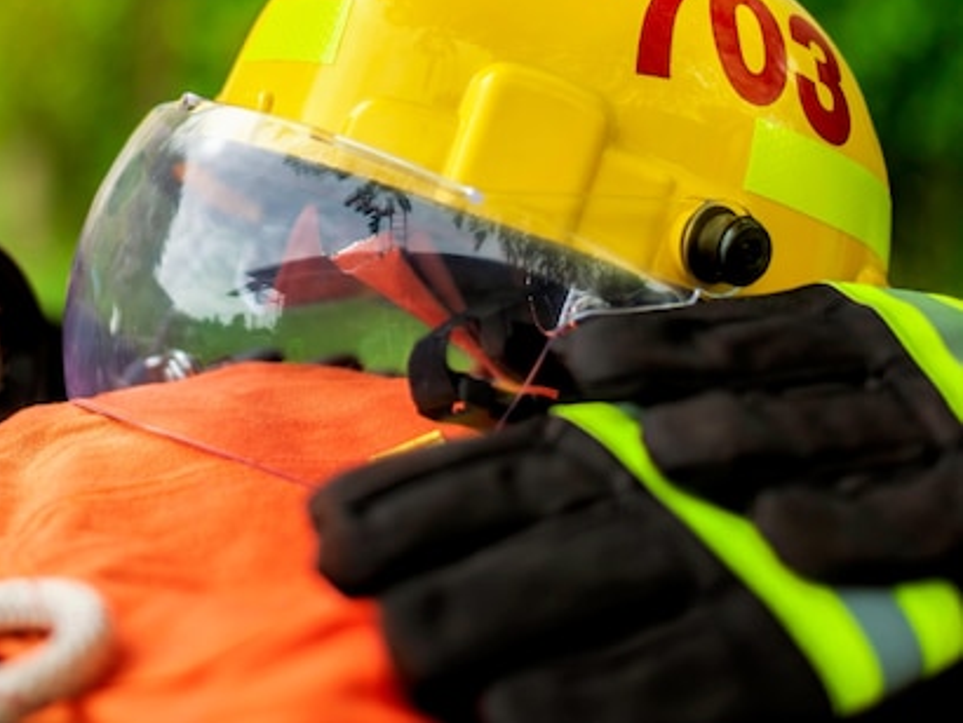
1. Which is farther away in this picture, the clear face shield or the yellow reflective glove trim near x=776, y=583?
The clear face shield lies farther out.
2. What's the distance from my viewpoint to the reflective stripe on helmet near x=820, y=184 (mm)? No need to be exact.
The camera is 821 mm from the reflective stripe on helmet near x=820, y=184.
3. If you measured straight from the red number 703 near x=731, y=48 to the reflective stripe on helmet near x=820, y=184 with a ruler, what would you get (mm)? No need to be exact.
Around 59 mm, point to point.
